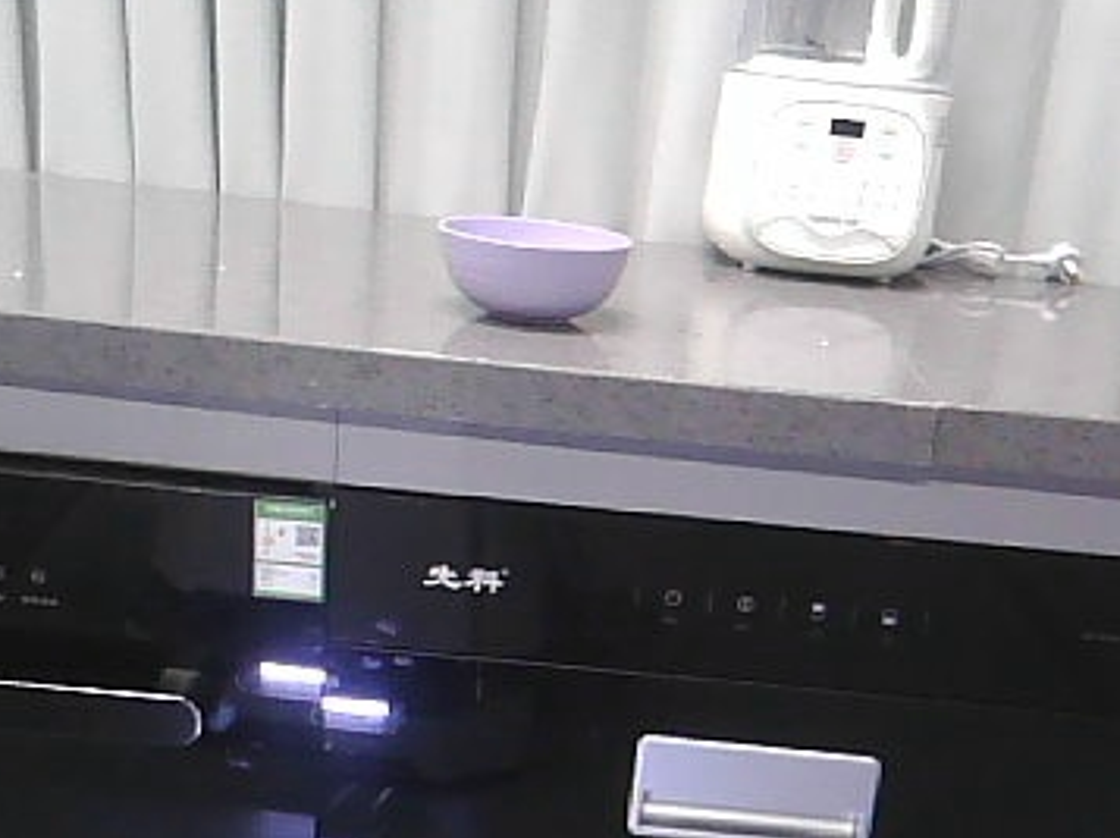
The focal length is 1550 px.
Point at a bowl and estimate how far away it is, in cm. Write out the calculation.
Position in the image: (522, 268)
Opposite edges: (447, 264), (619, 276)
Span in the image = sqrt((619 - 447)^2 + (276 - 264)^2) = 172 px
Real span ≈ 11.5 cm
Depth = focal length * real span / span in the image = 1550 * 11.5 / 172 = 103.6 cm
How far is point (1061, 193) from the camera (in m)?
1.532
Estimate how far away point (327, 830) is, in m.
1.065
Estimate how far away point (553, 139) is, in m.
1.509
